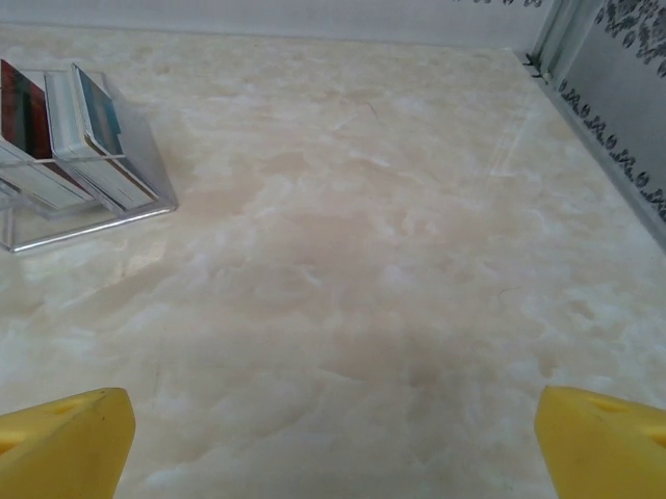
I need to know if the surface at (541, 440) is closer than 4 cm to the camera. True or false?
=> false
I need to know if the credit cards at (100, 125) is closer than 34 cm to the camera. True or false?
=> true
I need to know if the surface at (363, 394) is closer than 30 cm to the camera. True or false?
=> true
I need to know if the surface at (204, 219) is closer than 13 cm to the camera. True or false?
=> false
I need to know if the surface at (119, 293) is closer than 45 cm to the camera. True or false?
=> true
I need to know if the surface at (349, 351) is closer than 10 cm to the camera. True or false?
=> false
